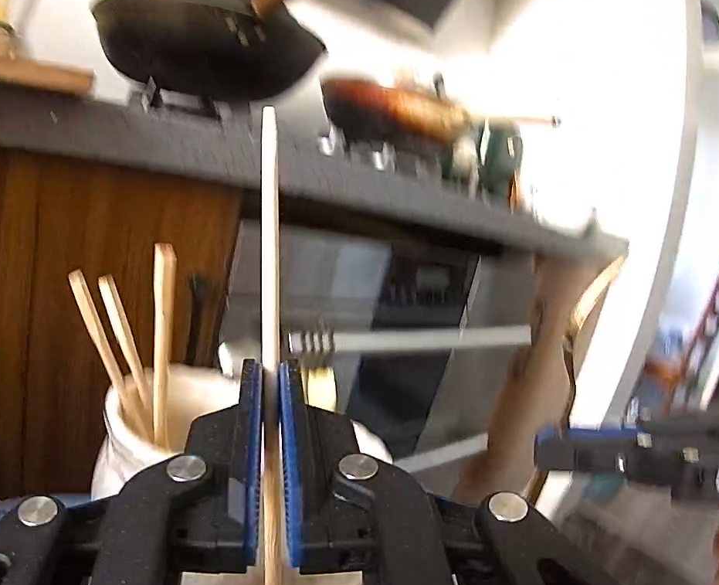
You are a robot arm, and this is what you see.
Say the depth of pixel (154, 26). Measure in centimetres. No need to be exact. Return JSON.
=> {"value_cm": 48}
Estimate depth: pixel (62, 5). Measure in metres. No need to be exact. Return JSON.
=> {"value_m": 0.65}
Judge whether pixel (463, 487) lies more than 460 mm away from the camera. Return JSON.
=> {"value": true}
